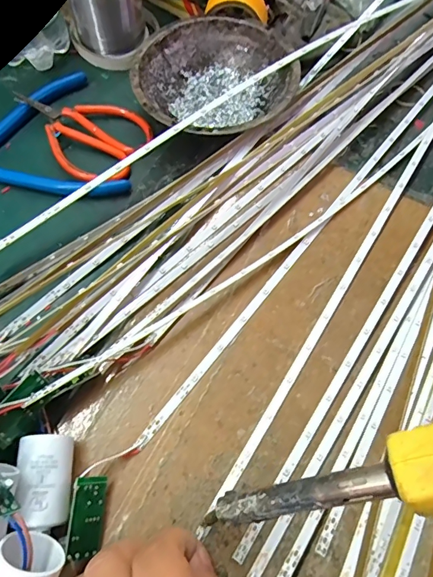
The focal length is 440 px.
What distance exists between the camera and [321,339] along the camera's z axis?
285mm

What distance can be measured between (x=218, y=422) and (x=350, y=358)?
0.298 ft

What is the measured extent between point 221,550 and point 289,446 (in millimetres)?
66

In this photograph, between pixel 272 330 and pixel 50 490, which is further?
pixel 272 330

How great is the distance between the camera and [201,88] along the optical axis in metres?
0.379

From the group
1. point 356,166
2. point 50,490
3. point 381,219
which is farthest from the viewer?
point 356,166

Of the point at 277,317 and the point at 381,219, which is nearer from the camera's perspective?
the point at 277,317

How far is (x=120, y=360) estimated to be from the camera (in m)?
0.267

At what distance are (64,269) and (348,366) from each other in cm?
19.6

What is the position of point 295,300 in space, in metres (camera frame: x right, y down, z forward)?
(0.053, 0.008, 0.296)

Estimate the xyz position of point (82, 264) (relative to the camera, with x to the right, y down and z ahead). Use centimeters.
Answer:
(-9.2, -1.6, 30.0)

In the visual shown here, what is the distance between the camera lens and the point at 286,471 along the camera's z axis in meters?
0.248

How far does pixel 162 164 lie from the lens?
0.347 meters

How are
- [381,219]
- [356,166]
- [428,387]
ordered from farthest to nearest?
[356,166], [381,219], [428,387]

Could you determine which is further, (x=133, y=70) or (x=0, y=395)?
(x=133, y=70)

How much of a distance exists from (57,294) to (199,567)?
7.20 inches

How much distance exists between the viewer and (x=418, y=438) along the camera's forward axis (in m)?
0.168

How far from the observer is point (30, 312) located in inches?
11.32

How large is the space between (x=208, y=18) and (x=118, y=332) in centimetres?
27.2

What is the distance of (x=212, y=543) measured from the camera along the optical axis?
0.761ft

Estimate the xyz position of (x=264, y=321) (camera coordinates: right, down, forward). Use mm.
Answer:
(32, 22, 288)

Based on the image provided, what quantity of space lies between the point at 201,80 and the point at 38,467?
12.81 inches

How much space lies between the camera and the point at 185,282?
11.65 inches
